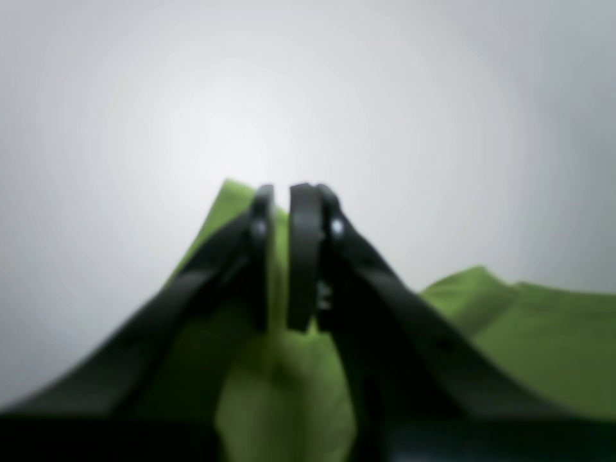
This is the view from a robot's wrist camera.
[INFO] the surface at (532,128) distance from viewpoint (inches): 8.4
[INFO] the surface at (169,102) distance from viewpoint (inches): 6.4
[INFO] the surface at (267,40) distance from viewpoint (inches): 7.0
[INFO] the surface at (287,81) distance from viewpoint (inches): 7.0
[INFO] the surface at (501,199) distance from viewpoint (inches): 7.9
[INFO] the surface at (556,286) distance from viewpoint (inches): 8.0
